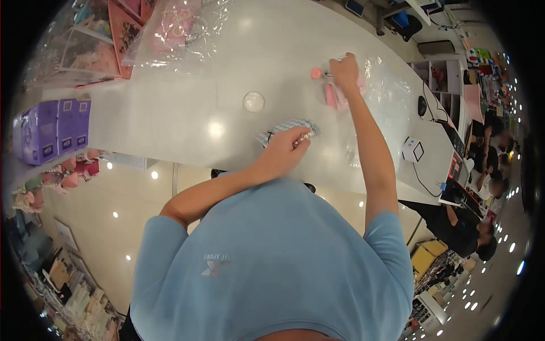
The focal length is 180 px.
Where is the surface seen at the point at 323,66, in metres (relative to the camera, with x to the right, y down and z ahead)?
(0.191, -0.389, 0.503)

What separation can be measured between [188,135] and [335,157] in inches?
19.55

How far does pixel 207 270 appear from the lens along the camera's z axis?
0.600 feet

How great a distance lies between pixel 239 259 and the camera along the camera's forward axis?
203mm

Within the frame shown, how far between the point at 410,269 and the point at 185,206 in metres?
0.429

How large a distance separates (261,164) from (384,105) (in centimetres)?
60.9

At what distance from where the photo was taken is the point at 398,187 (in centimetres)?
63.0

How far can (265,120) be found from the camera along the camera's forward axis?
1.650 ft

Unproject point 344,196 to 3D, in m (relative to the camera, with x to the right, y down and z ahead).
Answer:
(0.613, 0.151, 1.314)

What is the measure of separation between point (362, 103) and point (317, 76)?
0.195 m

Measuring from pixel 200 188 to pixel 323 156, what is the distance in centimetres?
43.8

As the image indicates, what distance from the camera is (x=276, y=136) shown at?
1.089 ft

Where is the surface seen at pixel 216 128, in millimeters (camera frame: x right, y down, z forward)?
(-151, -142, 482)

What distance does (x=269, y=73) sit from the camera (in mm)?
461

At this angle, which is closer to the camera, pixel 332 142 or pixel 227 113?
pixel 227 113

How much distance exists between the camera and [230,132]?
1.622 ft

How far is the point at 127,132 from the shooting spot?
41.0 cm

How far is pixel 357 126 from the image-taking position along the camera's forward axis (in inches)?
14.43

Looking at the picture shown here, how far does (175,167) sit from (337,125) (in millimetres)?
1298
